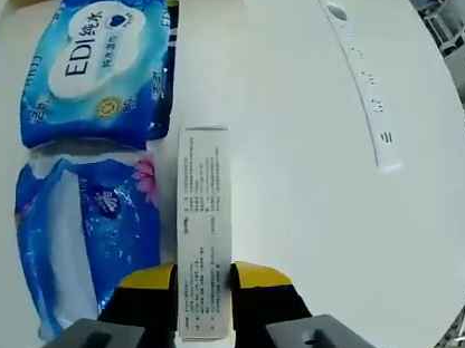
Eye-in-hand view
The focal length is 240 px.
- Could you tell me the width of the slim white carton? Tell me briefly.
- Side to side, the width of the slim white carton is about 0.027m.
- Could you estimate how far the slim white carton is from the camera? Tell me briefly.
- The depth of the slim white carton is 0.111m.
